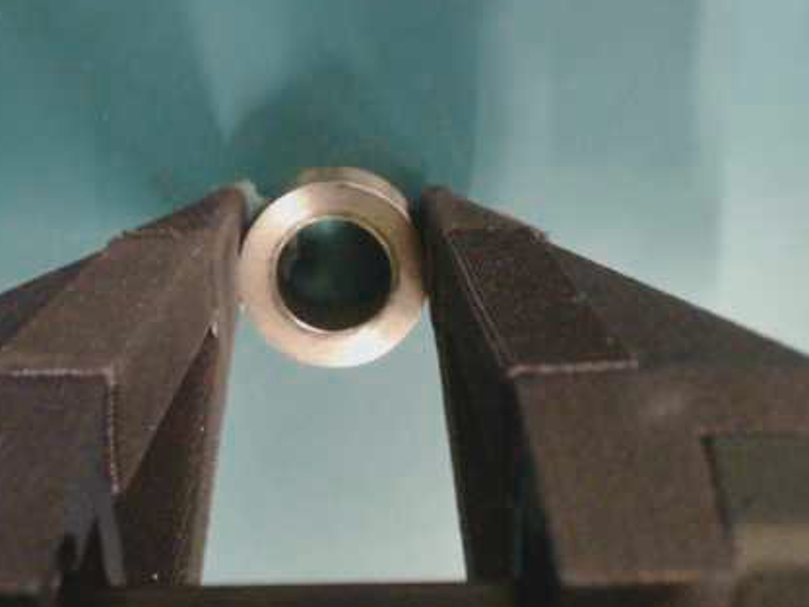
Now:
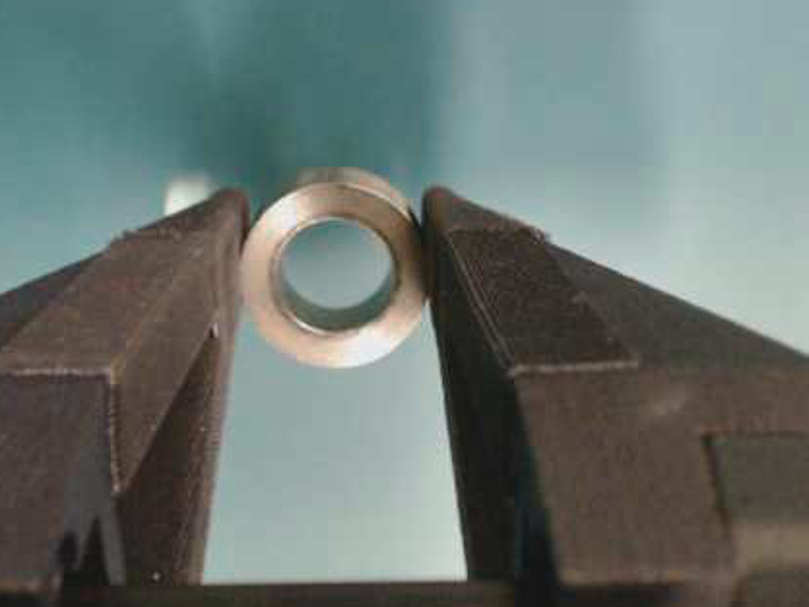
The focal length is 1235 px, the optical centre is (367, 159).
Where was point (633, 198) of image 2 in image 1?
[672, 188]
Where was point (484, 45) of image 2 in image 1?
[510, 19]
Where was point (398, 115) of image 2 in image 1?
[415, 96]
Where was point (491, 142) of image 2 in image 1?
[517, 126]
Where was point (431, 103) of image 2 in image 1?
[451, 83]
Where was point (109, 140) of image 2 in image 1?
[96, 123]
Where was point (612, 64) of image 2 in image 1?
[651, 41]
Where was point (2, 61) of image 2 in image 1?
out of view
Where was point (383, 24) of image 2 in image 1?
out of view
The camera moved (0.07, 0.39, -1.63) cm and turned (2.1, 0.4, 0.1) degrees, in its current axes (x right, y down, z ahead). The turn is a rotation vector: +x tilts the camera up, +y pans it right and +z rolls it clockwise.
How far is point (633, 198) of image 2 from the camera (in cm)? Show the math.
Match in image 1: (672, 188)
Lens distortion: small
With the camera's turn undone = (672, 188) rotated by (-2.1, -0.4, -0.1) degrees = (663, 233)
Parallax in y = 233 − 198 = 35 px
Pixels from centre = 233 − 159 = 74 px
Depth = (focal length × move down − pixels from centre × move ahead) ÷ parallax = (1235 × 0.39 − 74 × (-1.63)) ÷ 35 = (481.65 − (-120.62)) ÷ 35 = 602.27 ÷ 35 = 17.2 cm
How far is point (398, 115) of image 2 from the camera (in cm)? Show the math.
Match in image 1: (415, 96)
Lens distortion: small
With the camera's turn undone = (415, 96) rotated by (-2.1, -0.4, -0.1) degrees = (406, 141)
Parallax in y = 141 − 115 = 26 px
Pixels from centre = 141 − 159 = -18 px
Depth = (focal length × move down − pixels from centre × move ahead) ÷ parallax = (1235 × 0.39 − (-18) × (-1.63)) ÷ 26 = (481.65 − 29.34) ÷ 26 = 452.31 ÷ 26 = 17.4 cm
